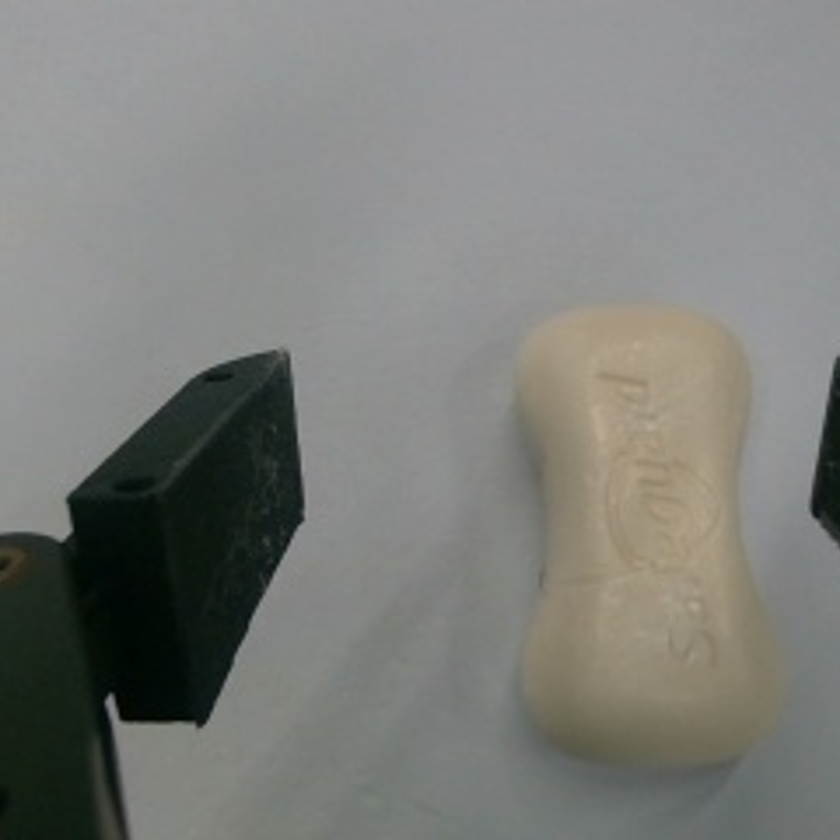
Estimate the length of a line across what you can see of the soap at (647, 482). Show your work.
Actual span ≈ 8.9 cm
Endpoints: (643, 306), (654, 764)
Span in pixels = √((654 − 643)² + (764 − 306)²) = 458 px
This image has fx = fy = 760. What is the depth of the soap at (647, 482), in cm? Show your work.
Distance = focal length × actual span / span in pixels = 760 × 8.9 / 458 = 14.8 cm
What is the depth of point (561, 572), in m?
0.148
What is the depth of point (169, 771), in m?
0.158
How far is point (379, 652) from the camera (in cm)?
16.6
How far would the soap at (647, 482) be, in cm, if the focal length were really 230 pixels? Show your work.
Distance = focal length × actual span / span in pixels = 230 × 8.9 / 458 = 4.5 cm
